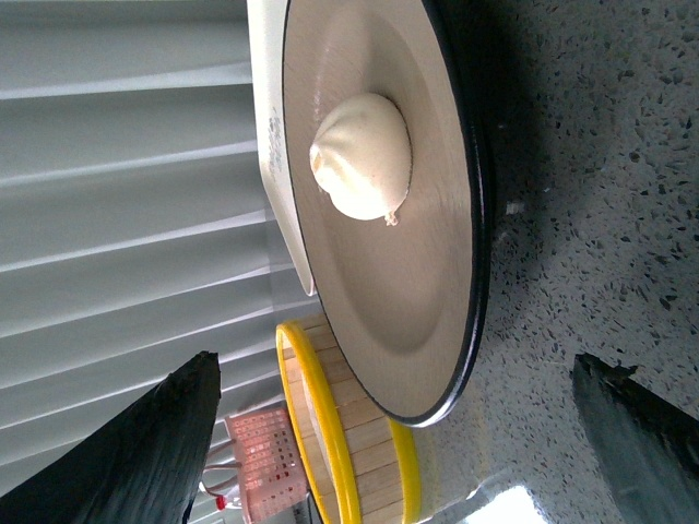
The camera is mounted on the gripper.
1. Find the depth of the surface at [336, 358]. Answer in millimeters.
352 millimeters
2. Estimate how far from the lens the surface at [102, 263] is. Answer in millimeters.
792 millimeters
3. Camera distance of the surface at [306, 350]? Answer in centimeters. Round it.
35 centimeters
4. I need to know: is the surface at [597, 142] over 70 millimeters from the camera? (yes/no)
yes
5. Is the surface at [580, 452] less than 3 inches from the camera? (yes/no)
no
